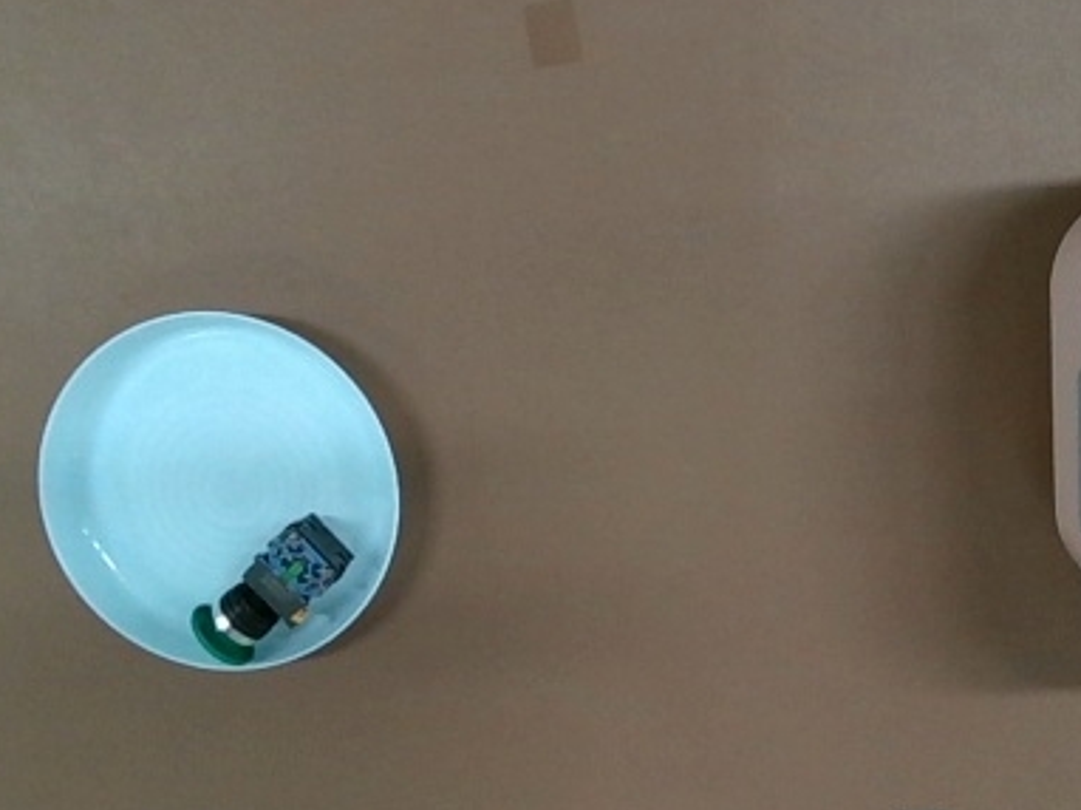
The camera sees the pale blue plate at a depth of 22.2 inches.
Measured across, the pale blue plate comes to 7.4 inches.
